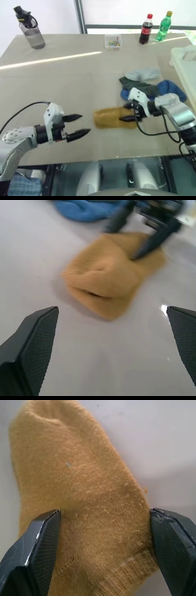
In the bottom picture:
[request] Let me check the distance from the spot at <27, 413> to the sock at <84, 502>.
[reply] That's roughly 80 millimeters.
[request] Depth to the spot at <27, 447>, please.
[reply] About 112 millimeters from the camera.
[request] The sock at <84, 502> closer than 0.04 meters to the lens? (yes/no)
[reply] No.
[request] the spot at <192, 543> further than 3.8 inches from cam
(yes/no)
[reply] No.
